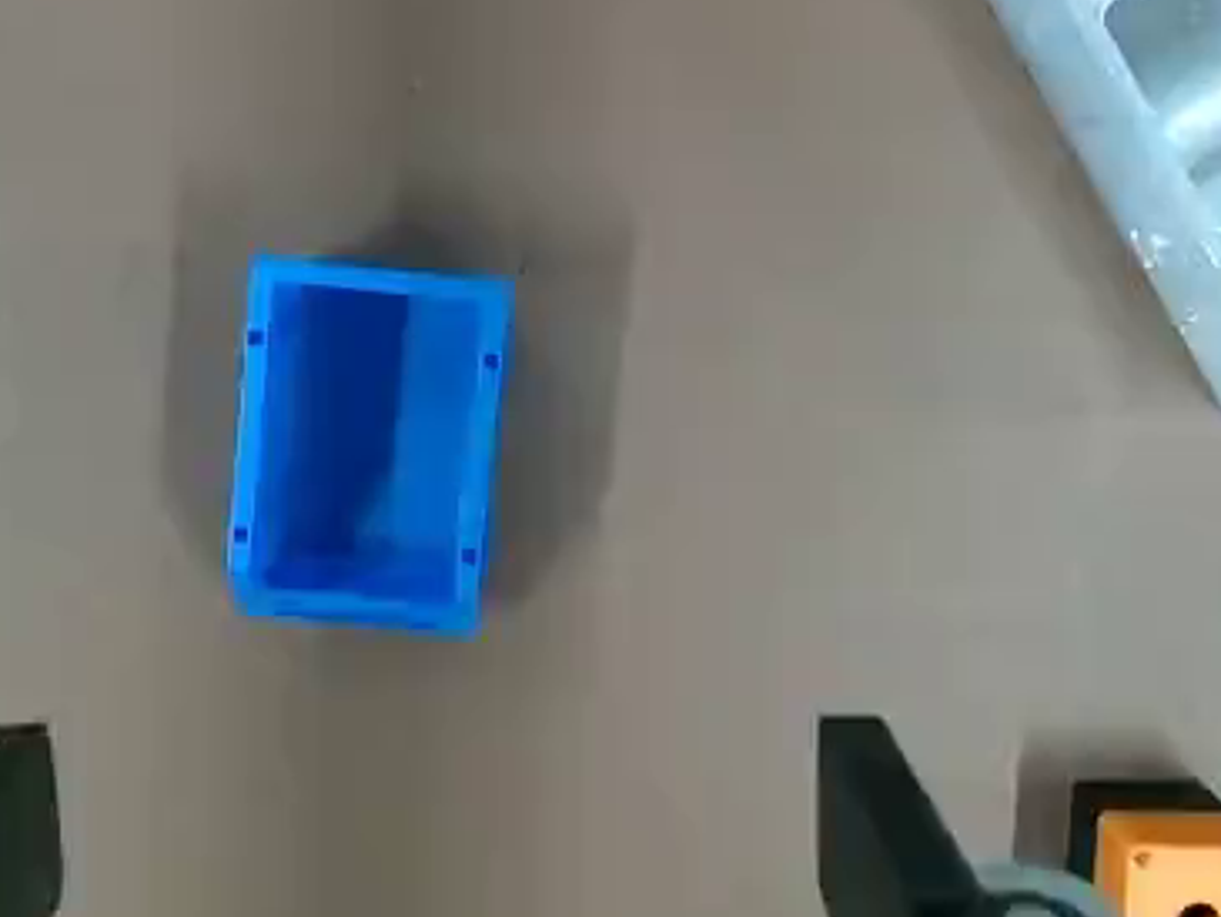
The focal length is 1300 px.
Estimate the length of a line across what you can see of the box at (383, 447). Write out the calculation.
Actual size: about 11.1 cm
Edges: (239, 434), (492, 458)
Apparent size = sqrt((492 - 239)^2 + (458 - 434)^2) = 254 px
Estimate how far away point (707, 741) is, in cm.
66.1
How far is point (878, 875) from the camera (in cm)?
11.2
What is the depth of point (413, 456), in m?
0.644
